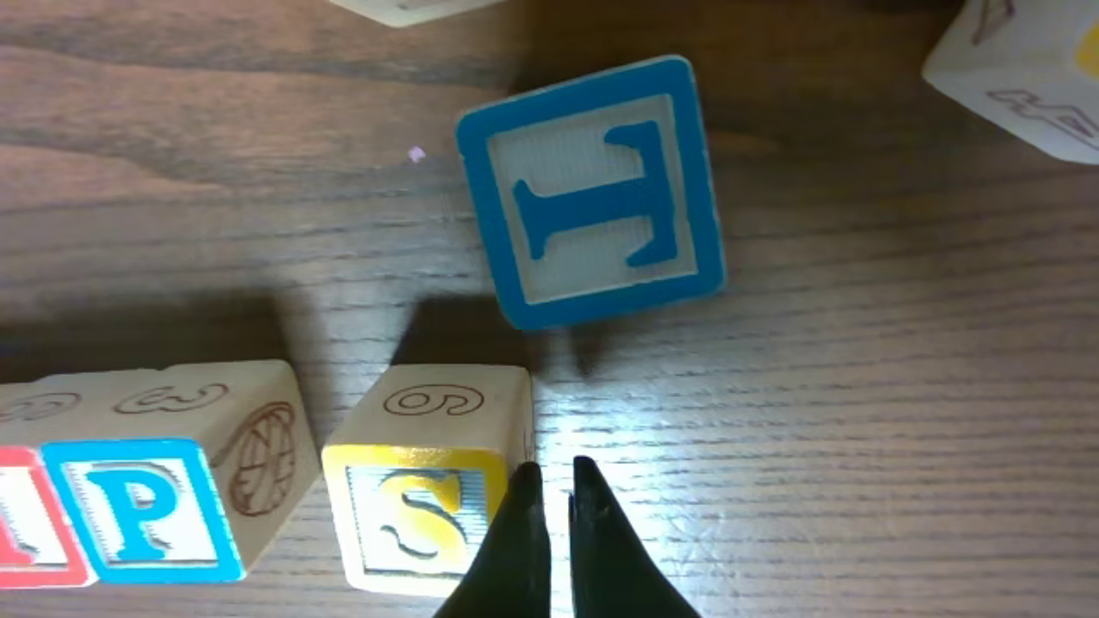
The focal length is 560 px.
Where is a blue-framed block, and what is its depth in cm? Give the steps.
Pixel: (655, 78)
Endpoints: (568, 82), (626, 314)
Size in pixels = sqrt((626 - 568)^2 + (314 - 82)^2) = 239 px
Physical size: about 3.0 cm
Depth = focal length * physical size / size in pixels = 560 * 3.0 / 239 = 7.0 cm
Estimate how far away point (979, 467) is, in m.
0.111
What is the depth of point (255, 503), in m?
0.102
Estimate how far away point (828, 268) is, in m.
0.101
